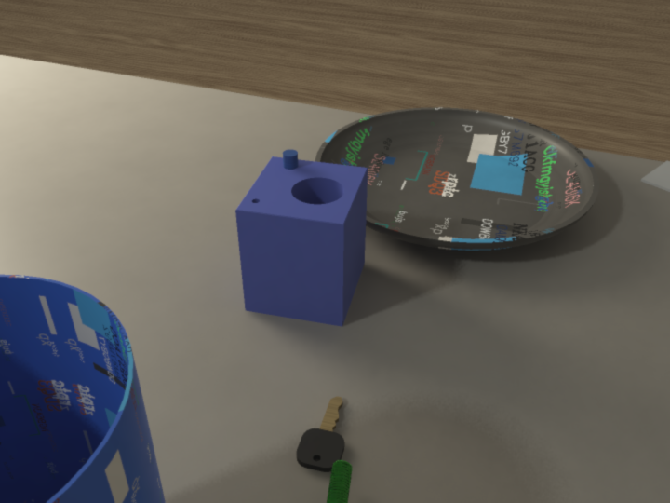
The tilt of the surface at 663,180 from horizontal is 0 deg.
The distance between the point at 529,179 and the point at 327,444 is 32.5 centimeters.
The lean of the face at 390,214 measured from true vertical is 90 deg.
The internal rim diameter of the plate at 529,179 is 21.7 centimeters.
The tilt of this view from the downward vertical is 55 deg.
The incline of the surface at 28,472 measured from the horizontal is 89 deg.
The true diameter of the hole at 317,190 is 3.3 centimeters.
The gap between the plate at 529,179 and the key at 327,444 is 13.6 centimeters.
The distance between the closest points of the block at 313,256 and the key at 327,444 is 6.1 centimeters.
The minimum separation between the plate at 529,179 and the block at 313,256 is 1.1 centimeters.
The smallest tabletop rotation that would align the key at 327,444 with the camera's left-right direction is 75 deg.
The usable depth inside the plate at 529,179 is 2.4 centimeters.
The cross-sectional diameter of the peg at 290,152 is 1.0 centimeters.
